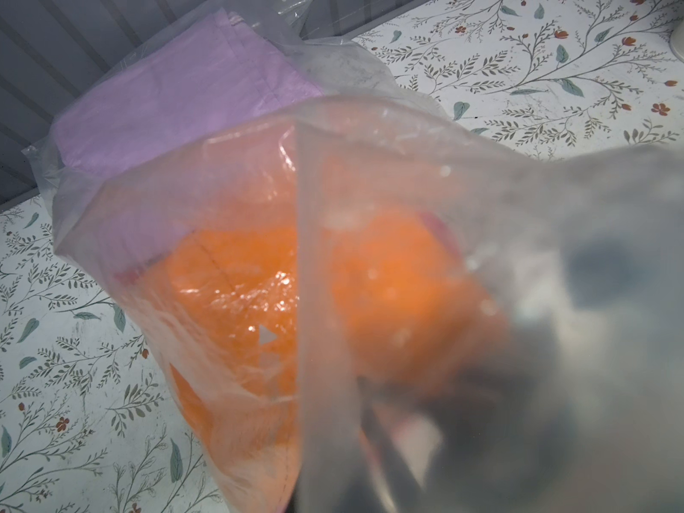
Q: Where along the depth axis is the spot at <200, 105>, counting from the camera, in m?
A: 0.283 m
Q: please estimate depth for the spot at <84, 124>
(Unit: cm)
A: 29.4 cm
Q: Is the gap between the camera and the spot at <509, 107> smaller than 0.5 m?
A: yes
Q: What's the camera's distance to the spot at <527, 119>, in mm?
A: 349 mm
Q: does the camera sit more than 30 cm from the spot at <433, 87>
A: yes
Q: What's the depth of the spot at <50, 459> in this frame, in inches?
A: 11.3 in
